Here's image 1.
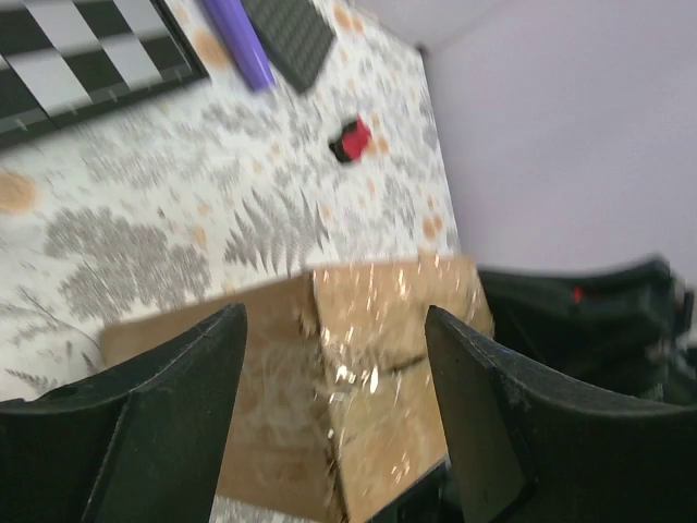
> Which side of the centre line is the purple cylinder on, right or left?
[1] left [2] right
[1]
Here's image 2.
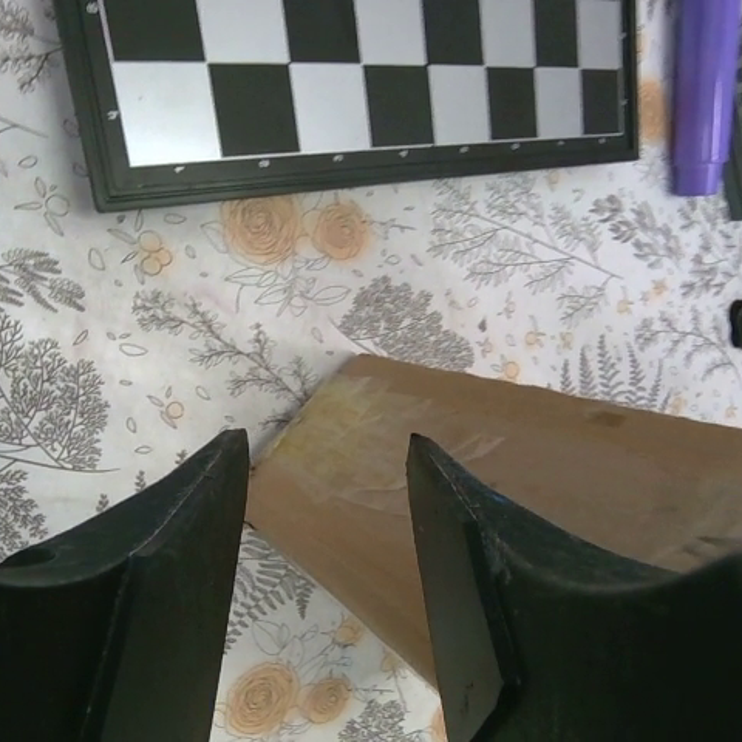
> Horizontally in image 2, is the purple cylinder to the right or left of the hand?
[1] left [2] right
[2]
